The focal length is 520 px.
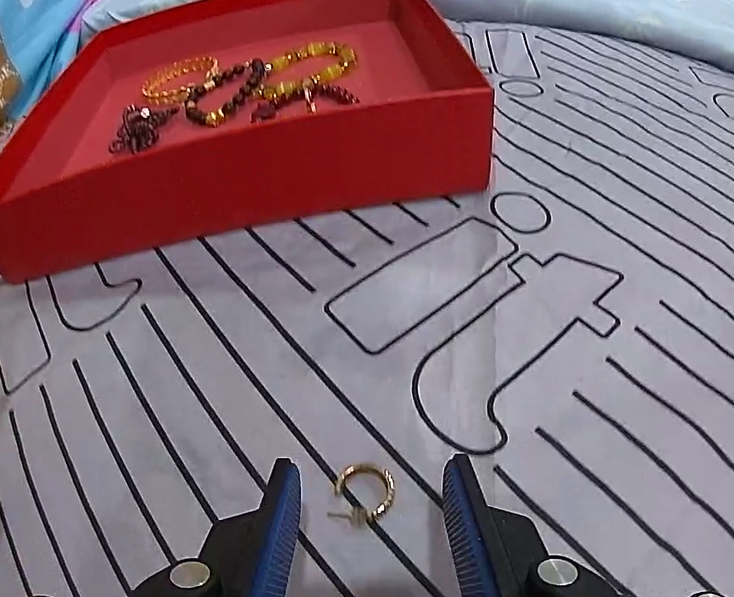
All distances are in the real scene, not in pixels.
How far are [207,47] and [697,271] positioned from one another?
1.214 ft

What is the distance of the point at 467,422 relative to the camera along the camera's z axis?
6.10 inches

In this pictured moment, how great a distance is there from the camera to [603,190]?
0.720 ft

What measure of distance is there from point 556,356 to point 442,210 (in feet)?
0.268

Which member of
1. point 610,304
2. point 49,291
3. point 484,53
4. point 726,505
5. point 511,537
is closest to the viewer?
point 511,537

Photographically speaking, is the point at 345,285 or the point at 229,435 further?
the point at 345,285

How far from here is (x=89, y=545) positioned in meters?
0.139

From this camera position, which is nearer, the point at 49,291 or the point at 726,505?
the point at 726,505

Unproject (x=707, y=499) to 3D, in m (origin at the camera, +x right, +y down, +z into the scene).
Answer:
(0.103, 0.058, 0.126)

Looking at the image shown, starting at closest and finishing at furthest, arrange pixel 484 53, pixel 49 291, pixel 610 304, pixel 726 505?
1. pixel 726 505
2. pixel 610 304
3. pixel 49 291
4. pixel 484 53

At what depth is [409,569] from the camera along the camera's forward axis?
0.129 m

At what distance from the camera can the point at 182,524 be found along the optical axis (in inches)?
5.62

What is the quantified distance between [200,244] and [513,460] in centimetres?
15.5

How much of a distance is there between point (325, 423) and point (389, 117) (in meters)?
0.112

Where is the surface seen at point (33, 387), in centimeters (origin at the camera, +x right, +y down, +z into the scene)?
(-13.7, 3.4, 18.2)

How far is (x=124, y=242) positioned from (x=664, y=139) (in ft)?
0.916

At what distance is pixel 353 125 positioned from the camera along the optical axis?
0.189 m

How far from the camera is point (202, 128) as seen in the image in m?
0.291

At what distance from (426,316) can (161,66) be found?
329mm

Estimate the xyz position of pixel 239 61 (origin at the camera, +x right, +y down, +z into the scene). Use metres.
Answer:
(-0.093, -0.175, 0.351)

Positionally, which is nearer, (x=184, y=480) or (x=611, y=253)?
(x=184, y=480)

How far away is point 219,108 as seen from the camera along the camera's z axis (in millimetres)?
305

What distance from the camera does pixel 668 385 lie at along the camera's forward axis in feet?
0.502
